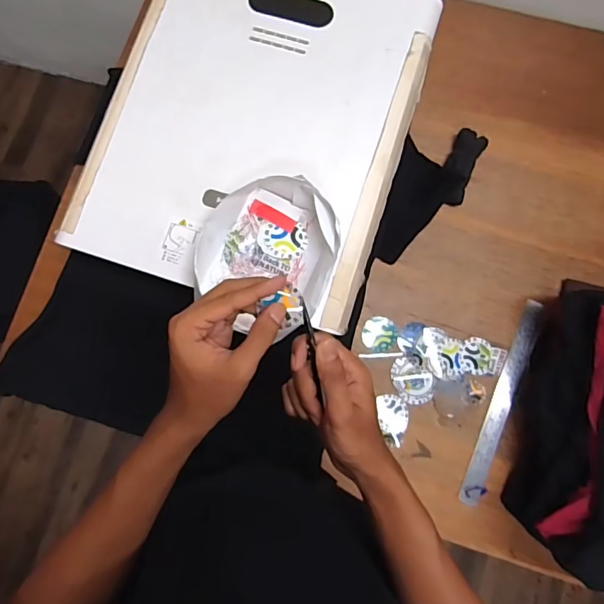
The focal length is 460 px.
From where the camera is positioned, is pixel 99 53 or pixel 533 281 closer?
pixel 533 281

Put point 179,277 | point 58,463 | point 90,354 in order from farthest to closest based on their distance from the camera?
point 58,463
point 90,354
point 179,277

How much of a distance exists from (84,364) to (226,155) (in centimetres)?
37.1

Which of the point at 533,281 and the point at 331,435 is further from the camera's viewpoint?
the point at 533,281

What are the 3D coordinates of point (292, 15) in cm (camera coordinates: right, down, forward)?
(-1.4, -40.9, 62.8)

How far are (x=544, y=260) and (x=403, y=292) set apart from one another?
23.0 centimetres

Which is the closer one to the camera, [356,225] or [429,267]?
[356,225]

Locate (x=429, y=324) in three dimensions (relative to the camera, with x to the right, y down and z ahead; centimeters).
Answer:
(20.1, 3.3, 76.4)

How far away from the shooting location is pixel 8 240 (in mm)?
1094

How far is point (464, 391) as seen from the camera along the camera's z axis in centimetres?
74.8

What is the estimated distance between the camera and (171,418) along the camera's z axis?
1.221 ft

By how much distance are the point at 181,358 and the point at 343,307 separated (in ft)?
0.91

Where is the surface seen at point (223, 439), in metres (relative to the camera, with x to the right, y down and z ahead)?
(-0.115, 0.199, 0.674)

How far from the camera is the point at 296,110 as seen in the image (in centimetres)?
61.5

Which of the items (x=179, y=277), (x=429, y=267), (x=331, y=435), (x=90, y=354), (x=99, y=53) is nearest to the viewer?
(x=331, y=435)

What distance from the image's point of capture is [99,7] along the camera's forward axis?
161.4 cm

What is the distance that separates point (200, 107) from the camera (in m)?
0.61

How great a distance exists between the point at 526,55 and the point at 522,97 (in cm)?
9.0

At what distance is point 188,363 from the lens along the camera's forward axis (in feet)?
1.20

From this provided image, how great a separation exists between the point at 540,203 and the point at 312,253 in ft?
1.45

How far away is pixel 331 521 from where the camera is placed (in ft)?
1.82

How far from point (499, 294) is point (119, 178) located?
0.61m

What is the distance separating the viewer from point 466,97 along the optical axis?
2.657 ft
